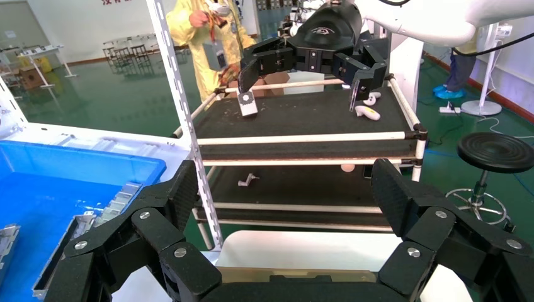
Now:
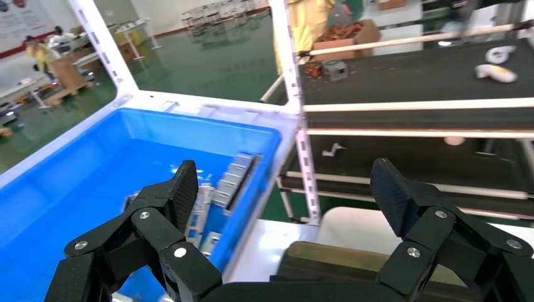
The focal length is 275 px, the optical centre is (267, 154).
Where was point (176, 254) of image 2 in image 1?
on the gripper
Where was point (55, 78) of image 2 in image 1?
out of view
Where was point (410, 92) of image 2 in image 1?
[307, 127]
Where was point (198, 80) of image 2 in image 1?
[118, 111]
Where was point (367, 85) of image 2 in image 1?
[273, 120]
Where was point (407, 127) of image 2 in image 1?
[303, 157]
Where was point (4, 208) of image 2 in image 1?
out of view
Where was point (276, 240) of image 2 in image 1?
hidden
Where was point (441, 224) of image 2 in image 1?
on the gripper
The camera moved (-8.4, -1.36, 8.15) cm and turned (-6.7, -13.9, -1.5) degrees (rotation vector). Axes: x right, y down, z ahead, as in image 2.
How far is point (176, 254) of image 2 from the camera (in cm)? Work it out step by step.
Same point in image 1: it moves with the camera, so can't triangulate
Depth by eye ≈ 8.6 cm
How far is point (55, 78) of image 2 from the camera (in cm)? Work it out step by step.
Same point in image 1: out of view, so can't triangulate
Depth by eye ≈ 519.8 cm
